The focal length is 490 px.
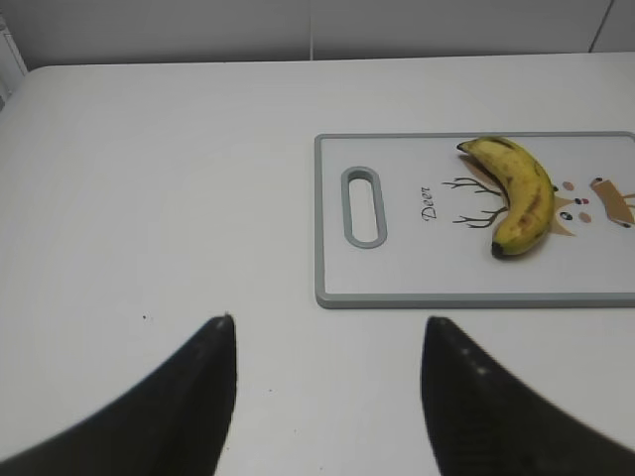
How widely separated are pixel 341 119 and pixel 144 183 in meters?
0.233

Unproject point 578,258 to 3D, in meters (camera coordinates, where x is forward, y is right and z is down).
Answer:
(0.425, 0.224, 0.030)

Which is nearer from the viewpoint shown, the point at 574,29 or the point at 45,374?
the point at 45,374

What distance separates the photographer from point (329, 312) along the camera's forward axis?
1.305ft

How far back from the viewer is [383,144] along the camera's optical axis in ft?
1.752

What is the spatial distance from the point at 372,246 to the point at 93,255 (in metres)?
0.250

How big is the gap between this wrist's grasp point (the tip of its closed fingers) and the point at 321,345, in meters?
0.266

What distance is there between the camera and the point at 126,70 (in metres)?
0.653

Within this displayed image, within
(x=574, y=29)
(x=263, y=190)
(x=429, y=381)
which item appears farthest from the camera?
(x=574, y=29)

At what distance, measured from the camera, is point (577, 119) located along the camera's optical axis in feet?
1.859

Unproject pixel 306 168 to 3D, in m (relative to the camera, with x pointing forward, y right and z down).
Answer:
(0.516, -0.014, -0.059)

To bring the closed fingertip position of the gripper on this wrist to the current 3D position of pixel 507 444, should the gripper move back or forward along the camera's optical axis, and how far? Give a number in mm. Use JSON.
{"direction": "back", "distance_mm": 50}

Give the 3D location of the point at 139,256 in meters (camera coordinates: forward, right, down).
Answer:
(0.438, -0.161, 0.030)

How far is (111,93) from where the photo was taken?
0.616 meters

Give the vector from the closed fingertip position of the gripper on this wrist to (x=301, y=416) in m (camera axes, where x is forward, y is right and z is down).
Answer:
(0.222, -0.015, 0.102)

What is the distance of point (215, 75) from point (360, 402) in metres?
0.466

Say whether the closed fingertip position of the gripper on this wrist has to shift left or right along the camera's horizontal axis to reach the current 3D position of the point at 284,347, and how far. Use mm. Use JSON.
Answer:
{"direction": "left", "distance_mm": 30}

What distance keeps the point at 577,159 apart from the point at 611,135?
6.4cm

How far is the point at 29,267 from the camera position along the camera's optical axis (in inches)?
17.00

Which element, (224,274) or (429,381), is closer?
(429,381)

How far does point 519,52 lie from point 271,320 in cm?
52.5

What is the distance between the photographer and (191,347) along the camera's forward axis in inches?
3.90

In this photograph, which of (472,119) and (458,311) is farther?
(472,119)

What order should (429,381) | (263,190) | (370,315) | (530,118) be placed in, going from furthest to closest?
(530,118) → (263,190) → (370,315) → (429,381)

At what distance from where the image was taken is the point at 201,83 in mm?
629

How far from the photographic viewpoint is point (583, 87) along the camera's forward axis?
611 millimetres

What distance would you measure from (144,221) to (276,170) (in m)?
0.142
